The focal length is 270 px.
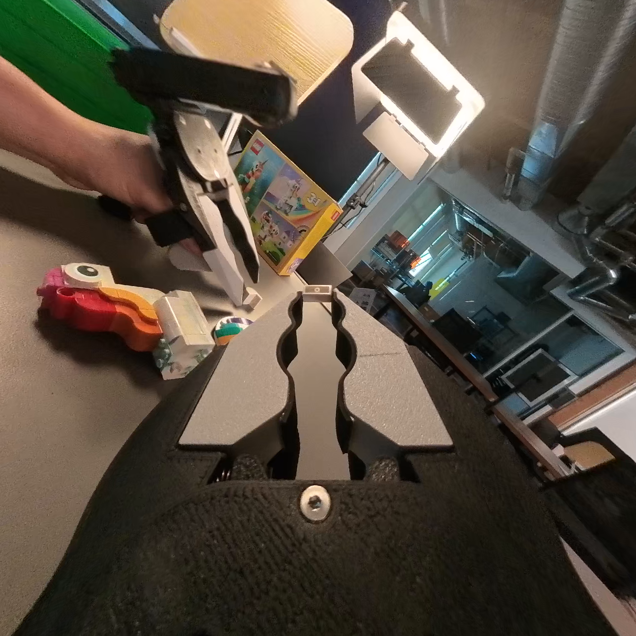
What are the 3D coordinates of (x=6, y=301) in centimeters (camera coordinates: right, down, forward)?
(-15.6, -0.8, 13.3)

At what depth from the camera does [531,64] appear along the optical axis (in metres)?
2.556

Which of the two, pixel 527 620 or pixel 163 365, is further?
pixel 163 365

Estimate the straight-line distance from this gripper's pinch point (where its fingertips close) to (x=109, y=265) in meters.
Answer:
0.163

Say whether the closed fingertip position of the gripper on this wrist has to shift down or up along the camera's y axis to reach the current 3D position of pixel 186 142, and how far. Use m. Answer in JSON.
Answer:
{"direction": "up", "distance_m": 0.116}

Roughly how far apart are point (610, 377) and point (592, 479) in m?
3.482

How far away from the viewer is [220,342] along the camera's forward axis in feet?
0.697

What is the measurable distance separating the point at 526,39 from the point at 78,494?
3977mm

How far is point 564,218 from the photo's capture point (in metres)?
3.606

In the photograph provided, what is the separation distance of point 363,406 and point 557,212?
538.1 cm

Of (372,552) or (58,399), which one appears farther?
(58,399)

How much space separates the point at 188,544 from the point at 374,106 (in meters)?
0.844

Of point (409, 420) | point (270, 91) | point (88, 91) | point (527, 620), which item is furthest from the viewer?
point (88, 91)

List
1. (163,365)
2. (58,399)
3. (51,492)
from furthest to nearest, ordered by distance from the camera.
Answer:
(163,365)
(58,399)
(51,492)

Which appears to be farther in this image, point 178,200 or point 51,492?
point 178,200

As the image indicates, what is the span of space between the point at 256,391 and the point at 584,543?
7.209 feet

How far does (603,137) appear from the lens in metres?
2.647

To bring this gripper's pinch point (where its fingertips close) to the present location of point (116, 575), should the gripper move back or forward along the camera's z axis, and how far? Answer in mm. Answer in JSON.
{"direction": "back", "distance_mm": 111}

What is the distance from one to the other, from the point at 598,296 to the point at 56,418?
608.2cm

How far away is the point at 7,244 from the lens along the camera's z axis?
0.155 m

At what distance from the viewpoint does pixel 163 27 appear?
50.3 cm

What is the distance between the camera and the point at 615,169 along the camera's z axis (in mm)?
2457

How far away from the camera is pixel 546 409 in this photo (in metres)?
4.221

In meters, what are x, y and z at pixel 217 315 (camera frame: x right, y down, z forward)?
(-0.092, -0.002, 0.244)

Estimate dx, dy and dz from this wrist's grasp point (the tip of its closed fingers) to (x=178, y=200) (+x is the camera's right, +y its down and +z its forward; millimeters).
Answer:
(-103, -74, 44)

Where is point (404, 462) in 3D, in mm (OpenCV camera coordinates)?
(20, 34, 62)

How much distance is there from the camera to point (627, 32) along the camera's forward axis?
5.437 ft
